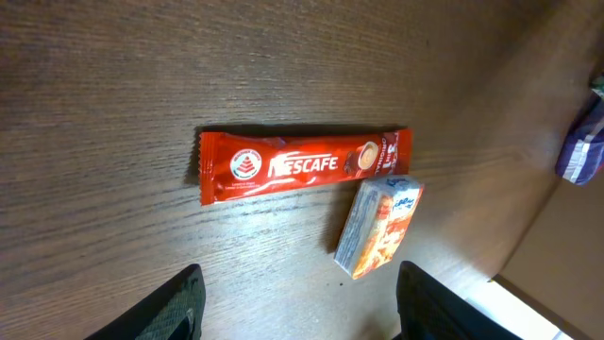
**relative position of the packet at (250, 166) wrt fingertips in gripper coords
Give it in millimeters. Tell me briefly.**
The packet at (250, 166) is 24mm left, 10mm up and 60mm forward.

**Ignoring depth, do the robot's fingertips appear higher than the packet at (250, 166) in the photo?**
No.

